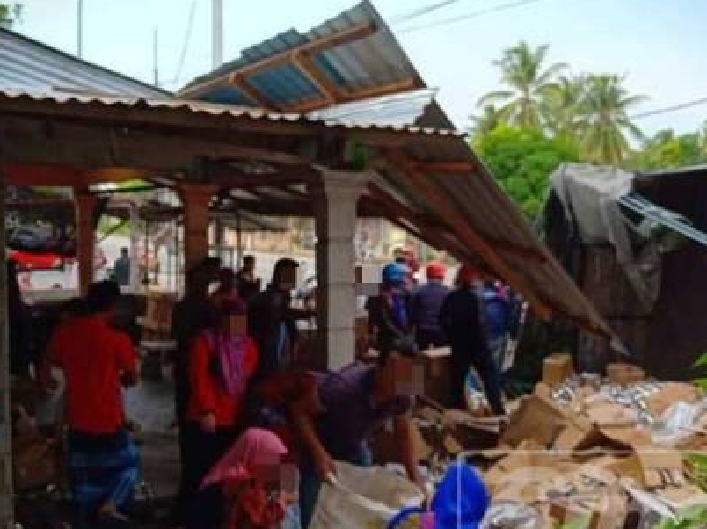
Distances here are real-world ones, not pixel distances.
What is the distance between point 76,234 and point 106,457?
808 cm

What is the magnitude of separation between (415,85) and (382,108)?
0.31 m

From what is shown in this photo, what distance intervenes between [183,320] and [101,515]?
1419 mm

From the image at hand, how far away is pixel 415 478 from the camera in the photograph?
14.6 ft

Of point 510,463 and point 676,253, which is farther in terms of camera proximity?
point 676,253

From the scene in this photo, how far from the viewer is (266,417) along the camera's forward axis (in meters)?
4.64

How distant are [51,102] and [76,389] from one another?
1.91m

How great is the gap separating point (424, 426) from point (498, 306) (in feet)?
7.23

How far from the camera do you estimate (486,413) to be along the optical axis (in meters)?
7.87

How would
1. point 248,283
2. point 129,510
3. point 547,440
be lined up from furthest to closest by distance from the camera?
point 248,283 → point 547,440 → point 129,510

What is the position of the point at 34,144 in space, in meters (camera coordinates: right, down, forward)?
(-2.31, -0.86, 5.81)

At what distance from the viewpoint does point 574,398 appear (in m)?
9.11

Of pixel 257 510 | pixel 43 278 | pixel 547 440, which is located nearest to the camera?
pixel 257 510

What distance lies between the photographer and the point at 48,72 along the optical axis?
613cm

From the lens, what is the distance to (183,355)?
5.53 metres

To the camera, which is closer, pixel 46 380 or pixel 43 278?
pixel 46 380

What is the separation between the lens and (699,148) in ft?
127

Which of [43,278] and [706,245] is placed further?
[43,278]

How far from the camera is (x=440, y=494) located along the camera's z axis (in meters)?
3.17

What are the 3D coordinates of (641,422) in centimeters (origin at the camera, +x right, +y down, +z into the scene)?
(284, 157, 778)

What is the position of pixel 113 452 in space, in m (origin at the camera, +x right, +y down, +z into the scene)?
(-1.53, 1.20, 5.05)

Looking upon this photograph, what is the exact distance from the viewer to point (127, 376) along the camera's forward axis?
16.7 ft

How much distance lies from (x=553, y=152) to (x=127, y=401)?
15131 millimetres
